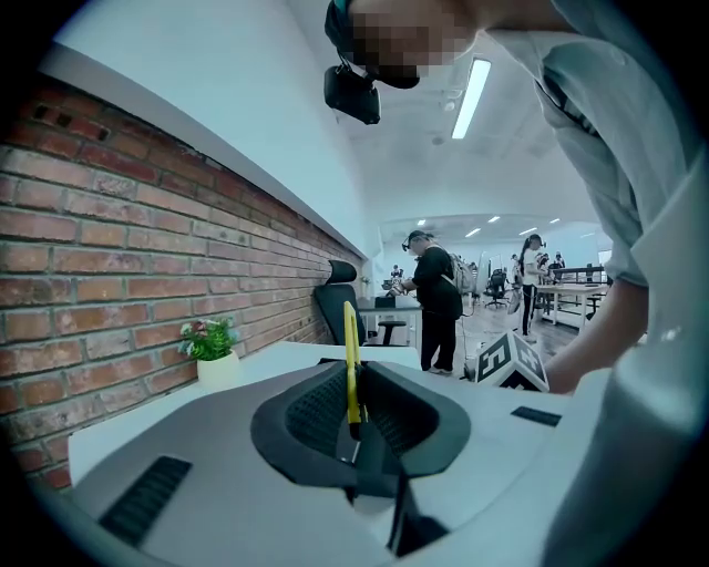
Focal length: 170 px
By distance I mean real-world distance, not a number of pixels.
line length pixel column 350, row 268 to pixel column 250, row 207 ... 915 mm
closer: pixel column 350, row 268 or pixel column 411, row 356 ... pixel column 411, row 356
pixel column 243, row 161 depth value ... 435 mm
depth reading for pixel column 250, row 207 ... 618 mm
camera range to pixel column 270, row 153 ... 538 mm
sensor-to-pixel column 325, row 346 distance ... 700 mm
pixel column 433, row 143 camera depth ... 2385 mm
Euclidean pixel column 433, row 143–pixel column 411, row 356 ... 3582 mm
